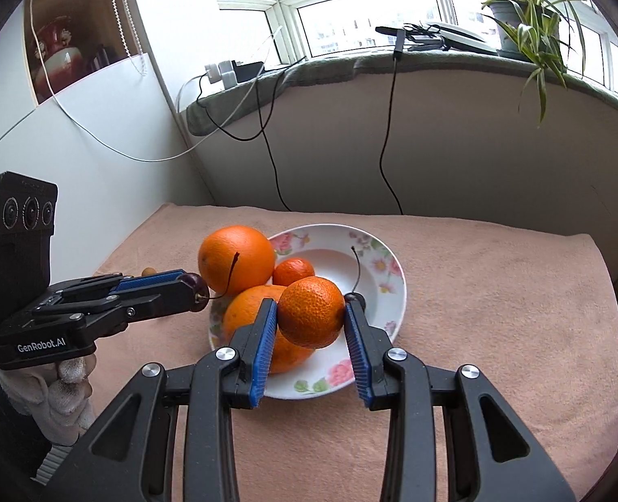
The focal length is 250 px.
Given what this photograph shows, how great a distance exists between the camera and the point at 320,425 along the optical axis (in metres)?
0.151

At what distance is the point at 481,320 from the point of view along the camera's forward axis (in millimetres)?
172

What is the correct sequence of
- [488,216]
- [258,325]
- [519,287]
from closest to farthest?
[258,325], [519,287], [488,216]

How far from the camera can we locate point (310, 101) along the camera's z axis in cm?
36.2

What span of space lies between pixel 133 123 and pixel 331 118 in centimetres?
44.6

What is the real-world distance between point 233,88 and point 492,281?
1.726 ft

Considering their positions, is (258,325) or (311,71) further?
(311,71)

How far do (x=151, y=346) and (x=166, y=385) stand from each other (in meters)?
0.237

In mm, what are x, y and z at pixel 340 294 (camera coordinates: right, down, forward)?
(15, 22, 122)

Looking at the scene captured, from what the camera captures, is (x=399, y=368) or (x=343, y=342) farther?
(x=343, y=342)

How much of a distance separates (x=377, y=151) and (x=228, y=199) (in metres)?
0.424

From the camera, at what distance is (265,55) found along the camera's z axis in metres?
0.822

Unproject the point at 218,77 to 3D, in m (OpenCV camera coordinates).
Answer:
(-0.197, -0.376, 0.421)

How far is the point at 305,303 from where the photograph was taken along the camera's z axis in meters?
0.113

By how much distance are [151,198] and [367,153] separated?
19.29 inches

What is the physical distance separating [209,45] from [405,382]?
0.847 meters

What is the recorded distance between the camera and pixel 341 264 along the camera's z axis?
247mm

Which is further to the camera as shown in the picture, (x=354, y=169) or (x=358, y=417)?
(x=354, y=169)

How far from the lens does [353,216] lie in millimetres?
323

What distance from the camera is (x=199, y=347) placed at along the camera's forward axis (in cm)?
23.0

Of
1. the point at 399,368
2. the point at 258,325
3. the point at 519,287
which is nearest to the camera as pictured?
the point at 399,368

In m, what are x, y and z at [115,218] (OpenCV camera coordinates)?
(-0.425, -0.067, 0.425)

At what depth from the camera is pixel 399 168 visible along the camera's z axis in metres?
0.383
